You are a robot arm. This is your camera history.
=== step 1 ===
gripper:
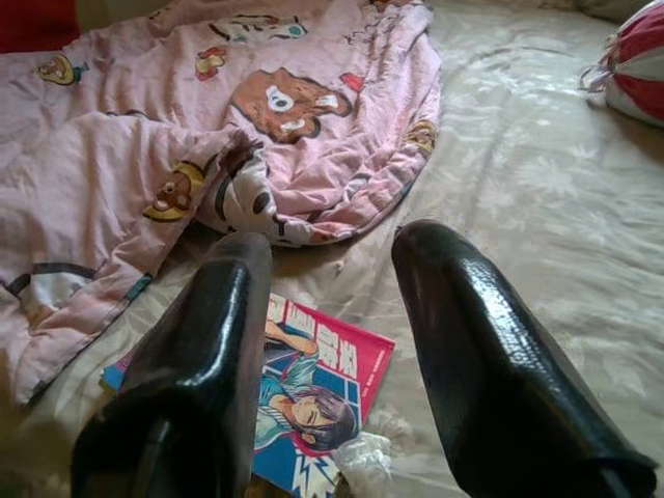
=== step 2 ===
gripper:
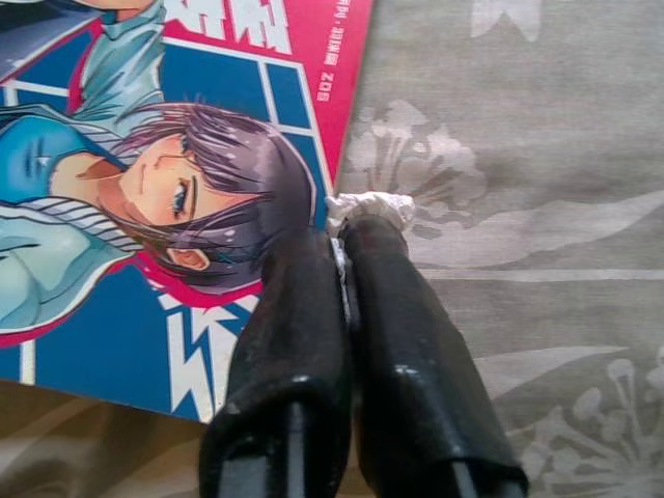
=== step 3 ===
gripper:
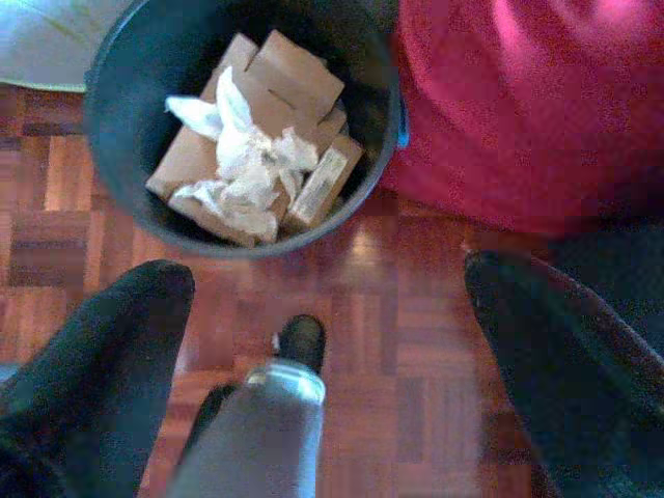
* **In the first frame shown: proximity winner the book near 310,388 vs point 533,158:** the book near 310,388
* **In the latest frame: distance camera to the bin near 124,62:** 43.8 cm
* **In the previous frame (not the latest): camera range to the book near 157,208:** 11.0 cm
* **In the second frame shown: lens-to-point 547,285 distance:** 12.5 cm
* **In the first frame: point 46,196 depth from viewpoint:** 41.2 cm
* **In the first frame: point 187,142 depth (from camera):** 46.6 cm
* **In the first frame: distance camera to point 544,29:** 102.3 cm
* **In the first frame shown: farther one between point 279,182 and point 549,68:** point 549,68
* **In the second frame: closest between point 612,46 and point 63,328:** point 63,328
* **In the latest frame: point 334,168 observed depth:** 52.0 cm
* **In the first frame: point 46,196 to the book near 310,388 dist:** 31.8 cm
